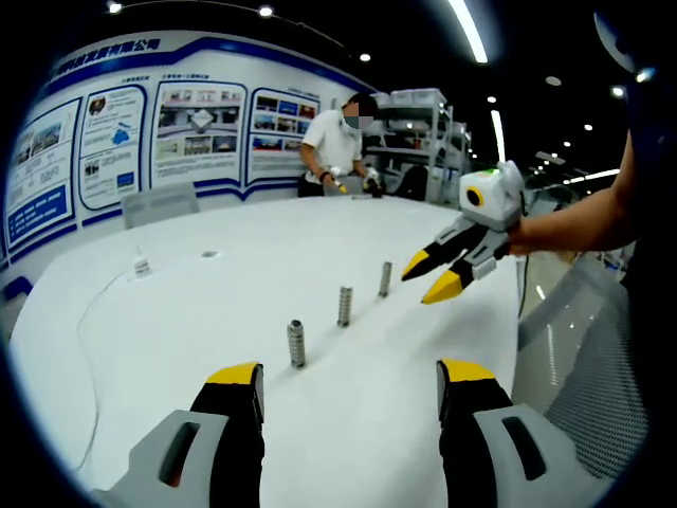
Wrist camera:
The bench at (243, 254) has a depth from the camera of 47.2 cm.
The camera's distance to pixel (363, 308) comes out to 32.9 cm.
A string stretched from the bench at (243, 254) to pixel (302, 362) would measure 33.7 cm.
The Euclidean distance from pixel (327, 174) to pixel (363, 308) measures 122.4 cm.
The estimated depth of pixel (509, 372) from the camera is 20.1 cm.
Pixel (327, 174) is at a depth of 137.1 cm.
